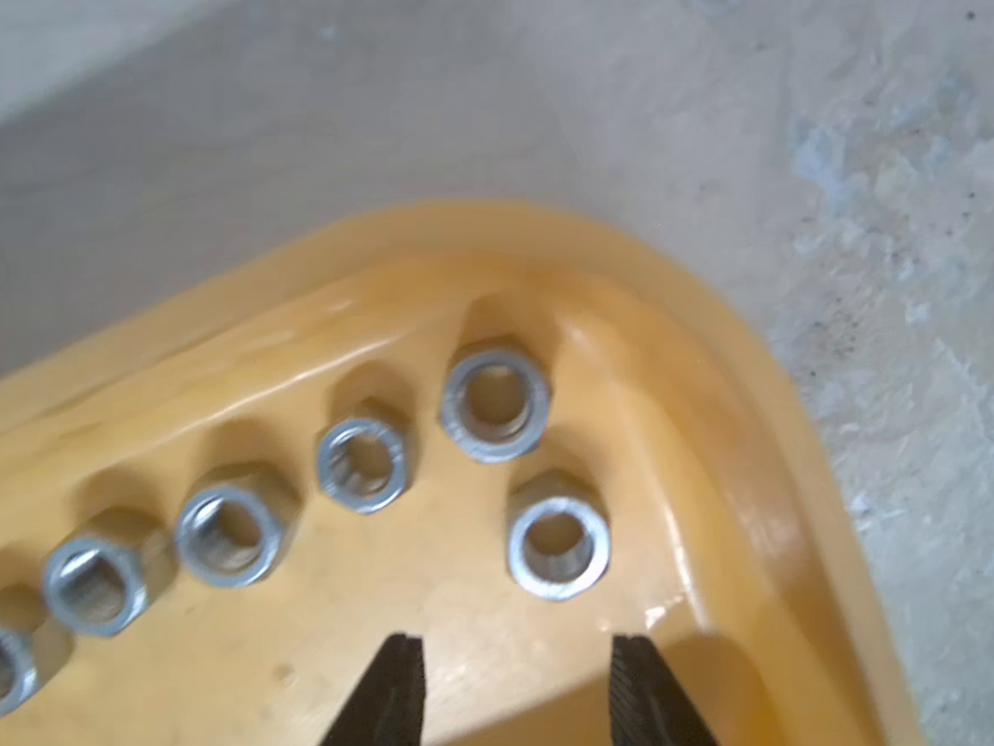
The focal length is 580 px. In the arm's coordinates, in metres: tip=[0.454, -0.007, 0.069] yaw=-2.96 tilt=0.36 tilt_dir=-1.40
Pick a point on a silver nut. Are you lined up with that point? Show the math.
Silver nut: at (3, 652)
Spot straight below the gripper: (520, 562)
Error right in the picture ~ -0.131 m
Error up in the picture ~ -0.027 m
Picture right, in the arm's axes = (cos(yaw), sin(yaw)) = (cos(-2.96), sin(-2.96)) = (-0.984, -0.181)
Picture up, in the arm's axes = (-sin(yaw), cos(yaw)) = (0.181, -0.984)
Move = error right * picture right + error up * picture up = -0.131 * (-0.984, -0.181) + (-0.027) * (0.181, -0.984) = (0.124, 0.050) m
New position = tip + move = (0.454, -0.007) + (0.124, 0.050) = (0.578, 0.043) m
Distance to move = sqrt(0.124**2 + 0.050**2) = 0.134 m
Lined up (within 0.02 m)? 0.134 >= 0.02, so no
